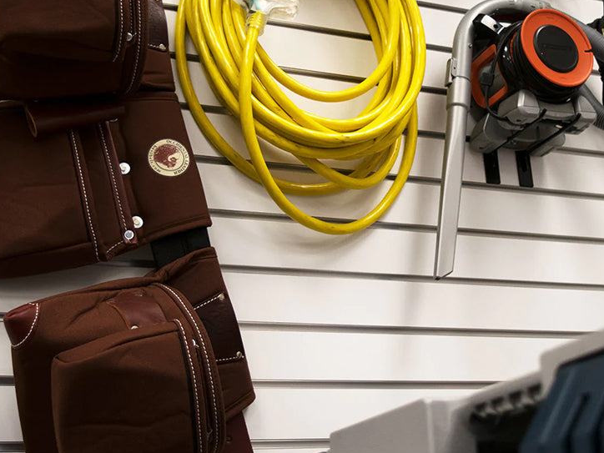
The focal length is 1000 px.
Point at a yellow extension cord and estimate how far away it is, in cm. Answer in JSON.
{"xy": [265, 78], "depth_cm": 137.9}
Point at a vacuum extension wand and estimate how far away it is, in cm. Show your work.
Location: (460, 123)
Edges: (433, 275), (488, 0)
Span in the image = √((488 - 433)² + (275 - 0)²) = 280 px
True span ≈ 41.3 cm
Depth = focal length · true span / span in the image = 1000 · 41.3 / 280 = 147.5 cm
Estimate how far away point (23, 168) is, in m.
1.26
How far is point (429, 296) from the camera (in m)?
1.48
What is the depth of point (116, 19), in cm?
121.7
